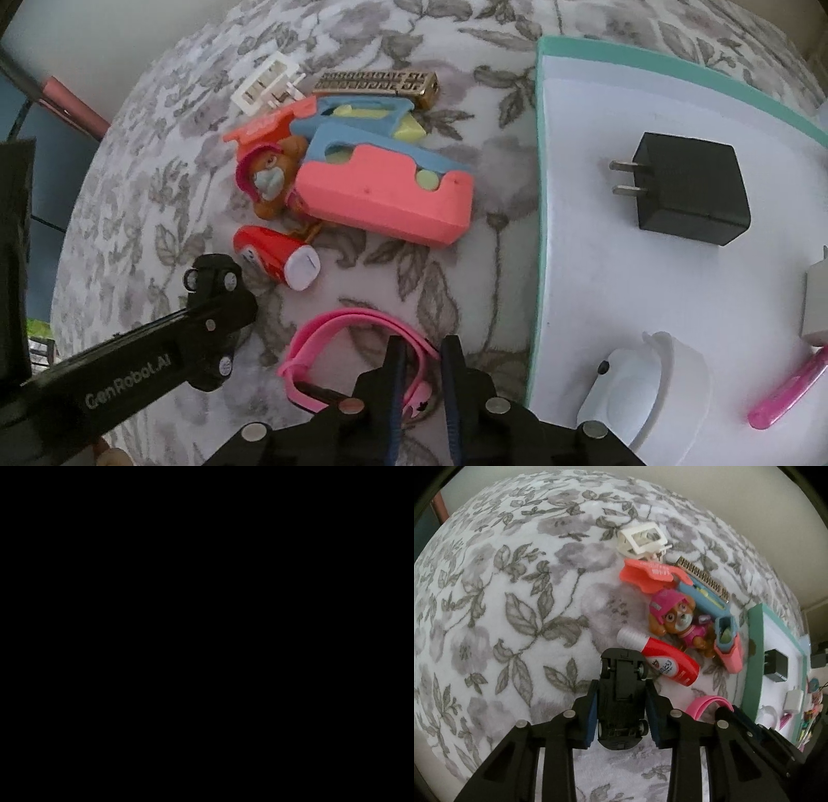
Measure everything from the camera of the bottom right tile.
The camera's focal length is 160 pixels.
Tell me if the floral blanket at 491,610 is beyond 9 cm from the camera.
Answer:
Yes
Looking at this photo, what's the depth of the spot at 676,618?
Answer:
12 cm
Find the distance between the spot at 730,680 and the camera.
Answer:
15 cm
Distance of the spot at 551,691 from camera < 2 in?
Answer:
No
